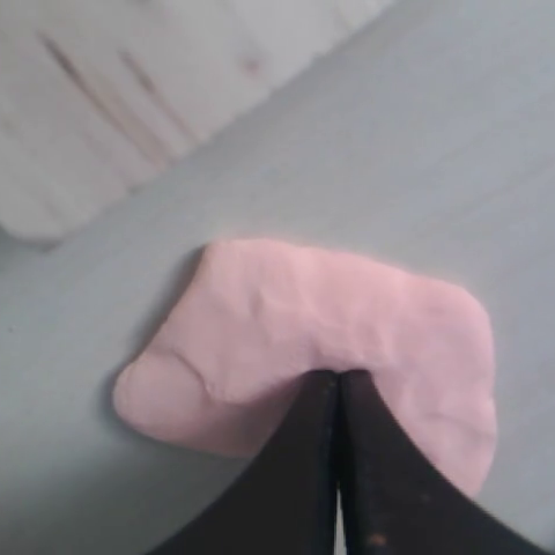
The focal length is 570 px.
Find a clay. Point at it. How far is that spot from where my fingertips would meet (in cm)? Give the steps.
Where the fingertips would meet: pixel (339, 415), depth: about 12.0 cm
Clay: pixel (271, 311), depth: about 11.2 cm
Forward = object depth - fingertip depth = 11.2 - 12.0 = -0.8 cm
Right of the fingertips: about -1.4 cm
Down from the fingertips: about -2.3 cm
Straight-line distance = sqrt(forward^2 + right^2 + down^2) = sqrt((-0.8)^2 + (-1.4)^2 + (-2.3)^2) = 2.8 cm
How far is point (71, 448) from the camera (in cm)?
13.0
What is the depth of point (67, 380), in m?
0.124
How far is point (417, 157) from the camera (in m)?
0.112
